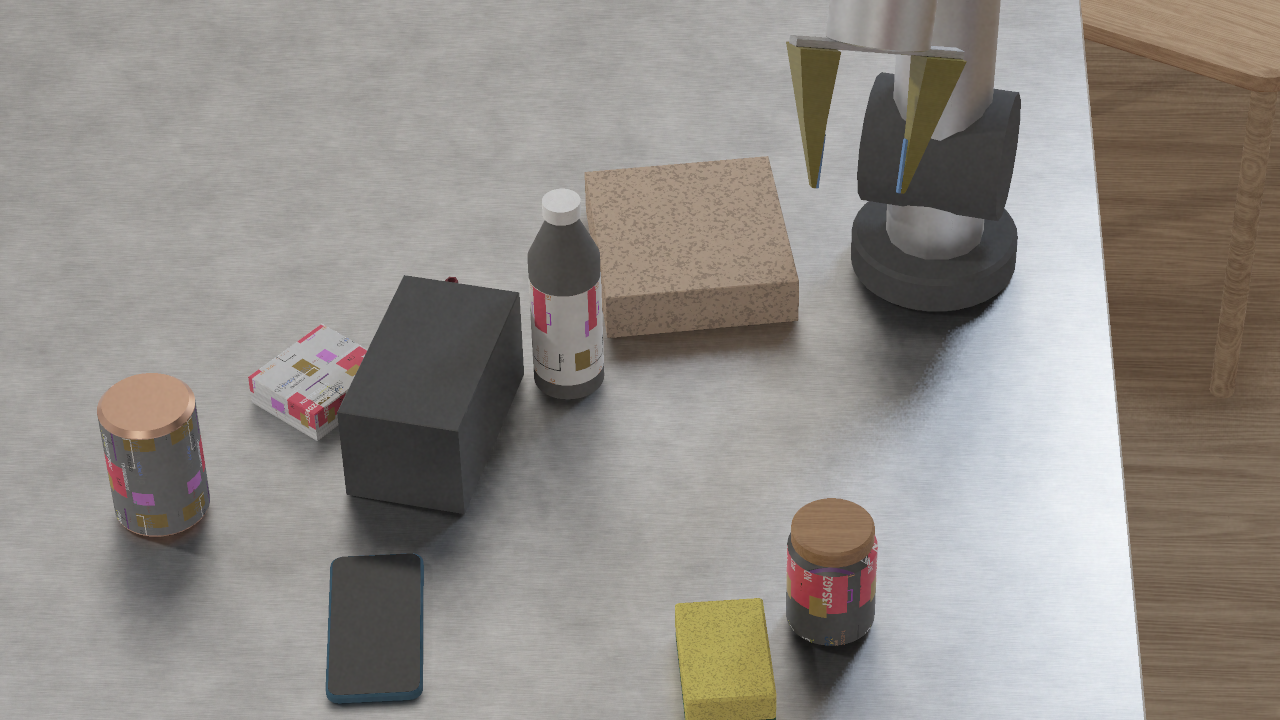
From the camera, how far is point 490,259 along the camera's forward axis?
2598mm

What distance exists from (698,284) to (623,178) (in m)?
0.156

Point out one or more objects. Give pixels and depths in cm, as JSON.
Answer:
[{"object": "box", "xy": [691, 247], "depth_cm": 253.6}, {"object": "phone", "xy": [375, 628], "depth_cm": 226.2}]

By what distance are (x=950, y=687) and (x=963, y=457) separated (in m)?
0.246

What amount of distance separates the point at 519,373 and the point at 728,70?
466 mm

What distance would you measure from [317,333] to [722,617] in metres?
0.461

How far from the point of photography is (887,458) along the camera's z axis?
2.402 meters

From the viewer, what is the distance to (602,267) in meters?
2.518

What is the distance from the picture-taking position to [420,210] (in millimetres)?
2650

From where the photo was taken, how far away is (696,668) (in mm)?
2193

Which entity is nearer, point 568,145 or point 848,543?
point 848,543

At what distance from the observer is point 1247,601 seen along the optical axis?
325.9 cm

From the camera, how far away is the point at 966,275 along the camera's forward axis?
2.515 metres

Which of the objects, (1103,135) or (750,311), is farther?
(1103,135)

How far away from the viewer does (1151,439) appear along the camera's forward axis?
11.328 feet

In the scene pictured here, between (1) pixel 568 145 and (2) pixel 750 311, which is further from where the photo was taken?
(1) pixel 568 145

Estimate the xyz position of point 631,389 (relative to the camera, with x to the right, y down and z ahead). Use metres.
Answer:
(-0.007, 0.024, 2.469)

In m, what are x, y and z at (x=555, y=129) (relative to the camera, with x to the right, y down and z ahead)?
(-0.076, -0.207, 2.735)
